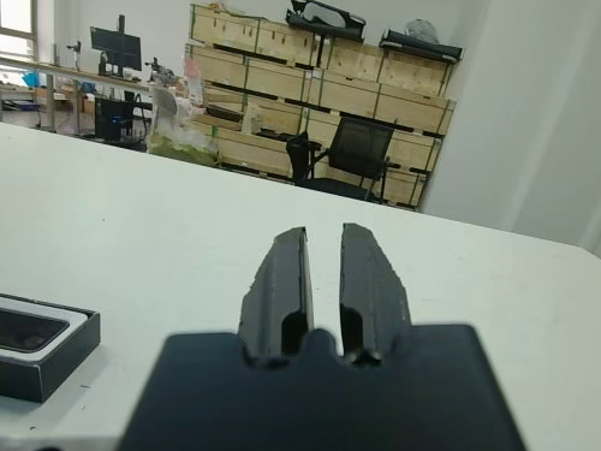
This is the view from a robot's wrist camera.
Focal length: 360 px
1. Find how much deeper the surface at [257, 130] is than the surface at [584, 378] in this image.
By about 283.9 cm.
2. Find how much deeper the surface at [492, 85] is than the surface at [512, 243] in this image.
By about 166.5 cm.
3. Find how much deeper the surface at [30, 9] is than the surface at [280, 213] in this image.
By about 366.4 cm.
